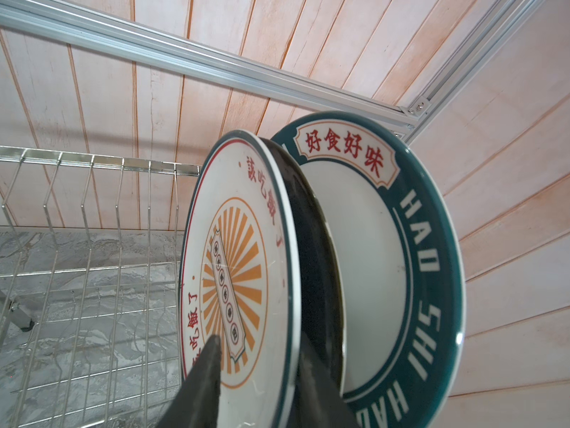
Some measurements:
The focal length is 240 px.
Who's closer to the camera, the teal-rimmed plate at 423,259 or the sunburst plate at 238,259?
teal-rimmed plate
What is the distance between the camera and the black plate at 316,241 in centimeters?
10.7
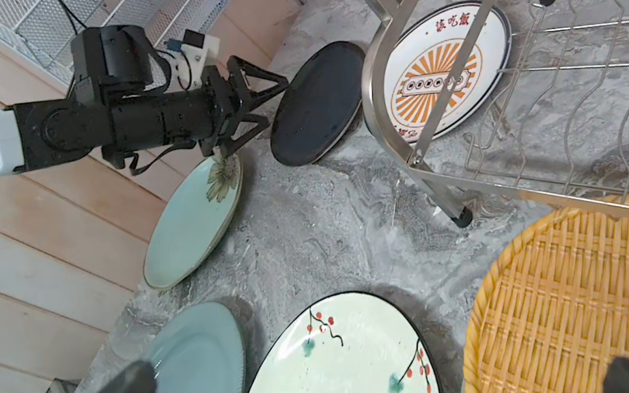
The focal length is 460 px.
Who's closer to the camera, point 51,103 or point 195,57?
point 51,103
What is the distance between the camera and point 492,318 in centimeters?
29.5
